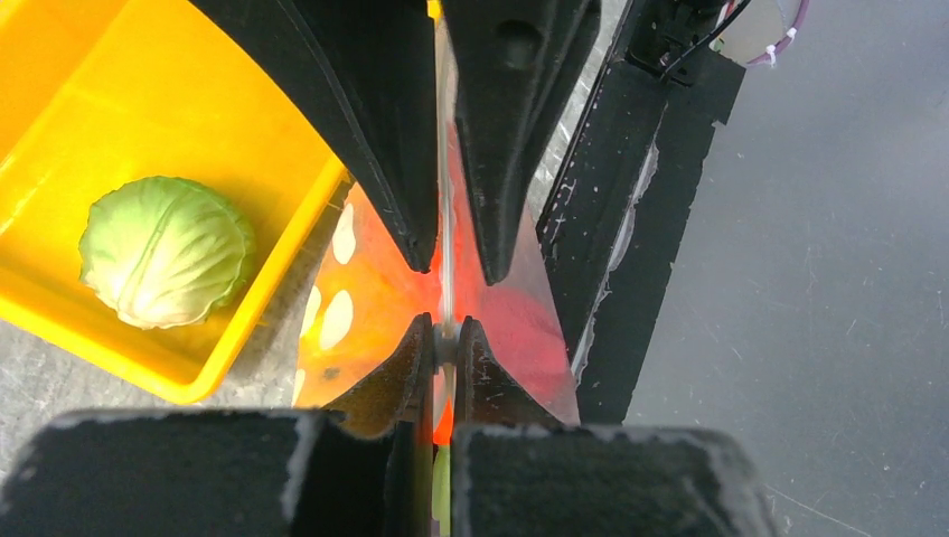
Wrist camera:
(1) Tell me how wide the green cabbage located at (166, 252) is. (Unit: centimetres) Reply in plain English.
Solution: 9.3cm, roughly.
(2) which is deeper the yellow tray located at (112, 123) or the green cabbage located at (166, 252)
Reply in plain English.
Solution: I'd go with the yellow tray.
